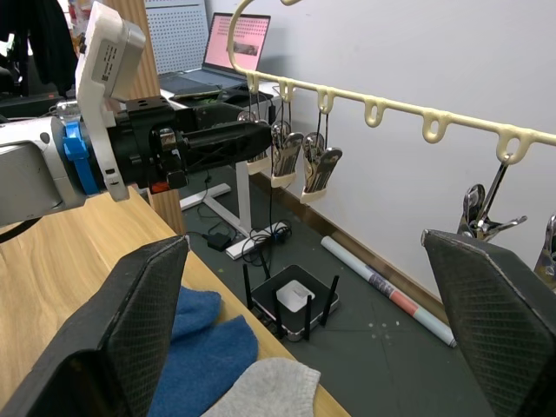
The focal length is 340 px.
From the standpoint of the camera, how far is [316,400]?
1.026 ft

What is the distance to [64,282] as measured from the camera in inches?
16.77

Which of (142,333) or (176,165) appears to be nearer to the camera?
(142,333)

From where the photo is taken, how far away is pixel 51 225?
20.65 inches

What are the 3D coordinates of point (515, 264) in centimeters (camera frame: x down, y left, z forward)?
(1.2, -5.2, 7.4)

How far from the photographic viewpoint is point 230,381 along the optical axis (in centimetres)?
33.1

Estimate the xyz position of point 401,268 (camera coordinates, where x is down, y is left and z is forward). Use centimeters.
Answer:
(22.0, -44.1, 122.5)

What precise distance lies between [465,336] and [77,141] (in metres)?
0.223

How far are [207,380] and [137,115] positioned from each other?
252 mm

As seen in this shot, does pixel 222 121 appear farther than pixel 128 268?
Yes

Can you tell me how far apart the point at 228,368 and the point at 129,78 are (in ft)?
0.910

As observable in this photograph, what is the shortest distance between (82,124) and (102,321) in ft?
0.642

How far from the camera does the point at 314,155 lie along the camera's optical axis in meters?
0.251

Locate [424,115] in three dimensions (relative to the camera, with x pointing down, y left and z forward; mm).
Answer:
(-50, -79, 183)

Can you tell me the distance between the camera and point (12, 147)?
198 millimetres

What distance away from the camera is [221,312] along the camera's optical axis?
0.393m

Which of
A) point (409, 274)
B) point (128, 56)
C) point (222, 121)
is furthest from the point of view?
point (409, 274)

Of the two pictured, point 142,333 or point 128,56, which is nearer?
point 142,333

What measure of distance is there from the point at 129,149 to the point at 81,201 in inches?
2.01

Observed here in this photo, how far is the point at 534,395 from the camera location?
0.063 meters

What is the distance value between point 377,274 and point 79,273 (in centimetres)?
106.0

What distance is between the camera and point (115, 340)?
0.061m

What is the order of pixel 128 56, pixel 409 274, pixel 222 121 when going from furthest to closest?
pixel 409 274 → pixel 222 121 → pixel 128 56
